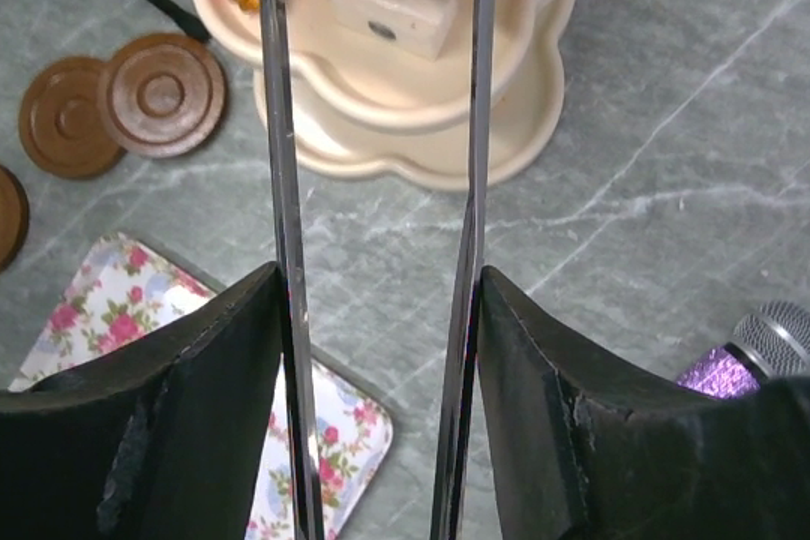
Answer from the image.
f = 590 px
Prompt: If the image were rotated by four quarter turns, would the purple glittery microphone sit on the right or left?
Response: Right.

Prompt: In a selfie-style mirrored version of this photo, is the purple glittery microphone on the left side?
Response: Yes.

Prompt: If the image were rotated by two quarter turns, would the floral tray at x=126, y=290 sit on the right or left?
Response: Right.

